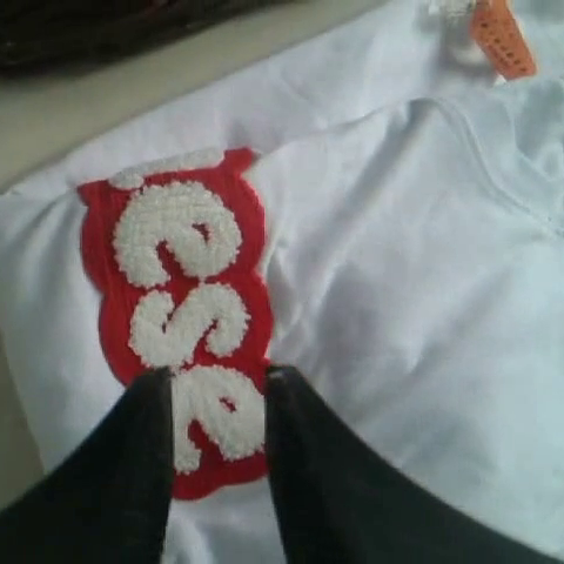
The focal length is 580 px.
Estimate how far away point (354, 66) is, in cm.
29.2
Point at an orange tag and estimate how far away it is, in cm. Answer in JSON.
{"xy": [494, 29], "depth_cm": 30.2}
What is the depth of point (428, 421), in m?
0.246
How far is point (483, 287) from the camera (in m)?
0.269
